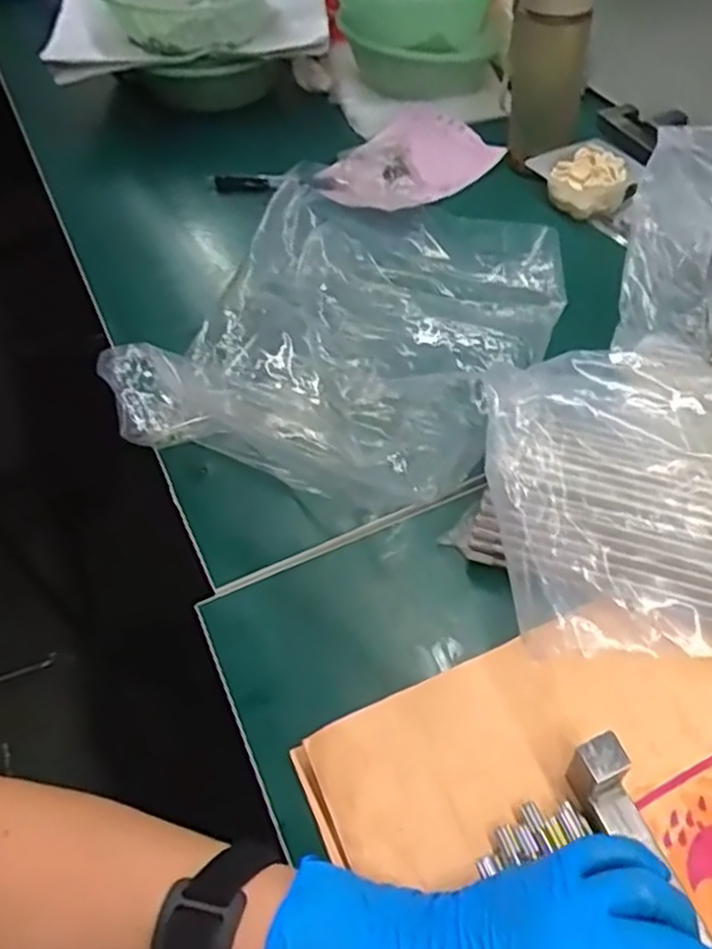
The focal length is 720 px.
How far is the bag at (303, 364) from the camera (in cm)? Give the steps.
Edge pixels: (106, 349), (480, 457)
Actual span: about 30.5 cm
Span in the image = sqrt((480 - 106)^2 + (457 - 349)^2) = 389 px
Distance = focal length * actual span / span in the image = 720 * 30.5 / 389 = 56.5 cm
